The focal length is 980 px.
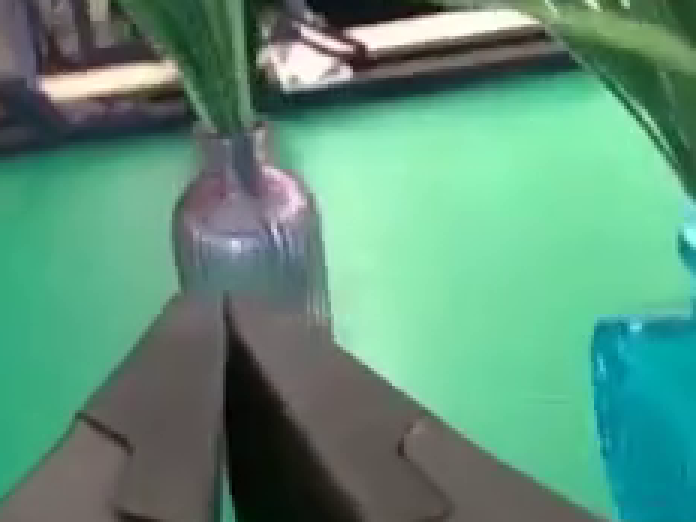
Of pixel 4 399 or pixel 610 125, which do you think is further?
pixel 610 125

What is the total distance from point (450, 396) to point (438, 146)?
0.267m

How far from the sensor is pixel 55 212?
0.631 meters

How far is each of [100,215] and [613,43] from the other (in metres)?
0.441

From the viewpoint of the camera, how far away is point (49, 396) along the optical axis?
455mm

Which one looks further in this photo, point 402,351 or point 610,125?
point 610,125

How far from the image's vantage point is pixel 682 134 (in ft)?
0.827

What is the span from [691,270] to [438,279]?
0.827ft

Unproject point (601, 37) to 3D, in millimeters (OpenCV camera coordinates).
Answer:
(56, -52, 239)

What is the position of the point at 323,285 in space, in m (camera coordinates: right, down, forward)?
(-0.011, 0.009, 0.383)

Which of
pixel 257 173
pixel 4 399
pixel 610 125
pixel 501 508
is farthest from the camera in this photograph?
pixel 610 125

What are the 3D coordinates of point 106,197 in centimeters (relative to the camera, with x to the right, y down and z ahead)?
(-16.3, -4.2, 64.3)

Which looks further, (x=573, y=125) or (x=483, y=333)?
(x=573, y=125)

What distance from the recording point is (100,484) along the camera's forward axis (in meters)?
0.063

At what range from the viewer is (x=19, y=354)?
1.597 ft

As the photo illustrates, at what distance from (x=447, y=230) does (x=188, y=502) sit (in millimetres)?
509

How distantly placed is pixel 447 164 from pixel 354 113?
0.378ft

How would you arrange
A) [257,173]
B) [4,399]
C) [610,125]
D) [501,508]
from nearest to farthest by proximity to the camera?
[501,508], [257,173], [4,399], [610,125]

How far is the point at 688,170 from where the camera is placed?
25.8cm

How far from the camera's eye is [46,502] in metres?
0.060

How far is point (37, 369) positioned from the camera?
475 millimetres

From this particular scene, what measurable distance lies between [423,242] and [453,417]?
14.9 cm

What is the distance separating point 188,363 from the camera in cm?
8.4
